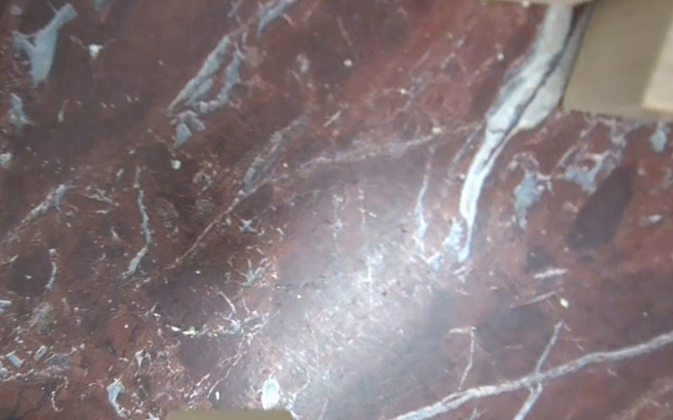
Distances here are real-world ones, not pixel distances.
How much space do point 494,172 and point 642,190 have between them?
4.7cm

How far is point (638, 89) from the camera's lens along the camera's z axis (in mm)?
129

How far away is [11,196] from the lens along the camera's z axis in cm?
12.7

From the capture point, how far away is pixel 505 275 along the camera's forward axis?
16.4cm

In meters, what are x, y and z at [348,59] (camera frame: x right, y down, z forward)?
(0.002, -0.043, 0.140)

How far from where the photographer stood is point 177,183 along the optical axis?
0.450 ft

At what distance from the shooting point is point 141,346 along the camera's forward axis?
0.479 feet

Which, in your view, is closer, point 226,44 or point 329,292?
point 226,44

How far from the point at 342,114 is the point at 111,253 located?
3.65 inches

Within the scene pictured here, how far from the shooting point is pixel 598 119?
6.19 inches

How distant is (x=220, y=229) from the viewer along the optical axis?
0.143m

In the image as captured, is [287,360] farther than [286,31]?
Yes

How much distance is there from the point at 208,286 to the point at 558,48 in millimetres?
130

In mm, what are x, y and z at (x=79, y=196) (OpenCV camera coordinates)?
(-91, -5, 132)

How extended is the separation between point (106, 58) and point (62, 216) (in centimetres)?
5.3

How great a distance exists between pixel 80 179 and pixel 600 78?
161mm

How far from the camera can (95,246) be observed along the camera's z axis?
13.6cm

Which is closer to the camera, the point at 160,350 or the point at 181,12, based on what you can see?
the point at 181,12

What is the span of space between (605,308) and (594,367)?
0.022m

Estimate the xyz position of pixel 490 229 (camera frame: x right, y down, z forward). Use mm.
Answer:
(50, 7, 159)

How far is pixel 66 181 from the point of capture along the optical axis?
130mm
